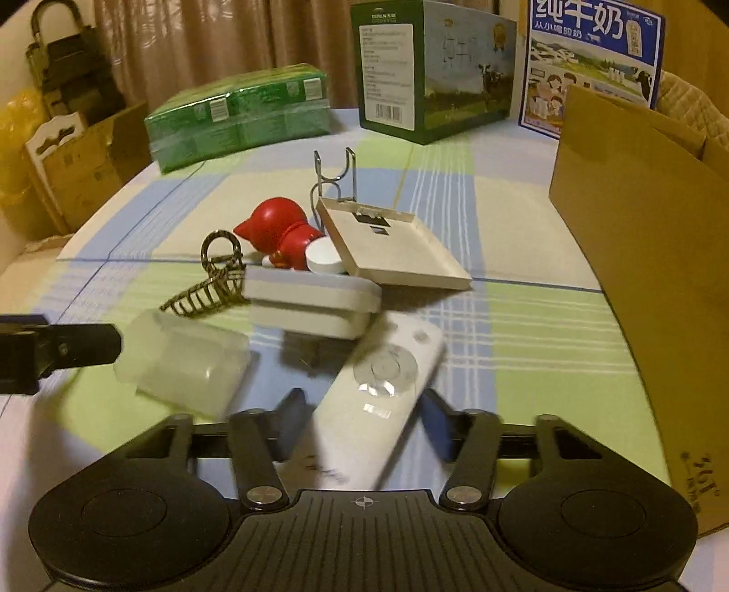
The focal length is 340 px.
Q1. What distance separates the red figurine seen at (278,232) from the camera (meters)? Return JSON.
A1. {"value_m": 0.228}

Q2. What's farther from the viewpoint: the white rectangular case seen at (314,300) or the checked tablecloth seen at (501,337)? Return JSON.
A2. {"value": "checked tablecloth"}

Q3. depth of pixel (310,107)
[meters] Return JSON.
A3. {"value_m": 0.406}

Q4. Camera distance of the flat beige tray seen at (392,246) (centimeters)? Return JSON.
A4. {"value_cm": 22.5}

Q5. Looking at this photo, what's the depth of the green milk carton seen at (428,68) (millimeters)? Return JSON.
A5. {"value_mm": 328}

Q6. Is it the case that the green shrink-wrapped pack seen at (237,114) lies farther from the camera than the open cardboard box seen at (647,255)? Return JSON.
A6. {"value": true}

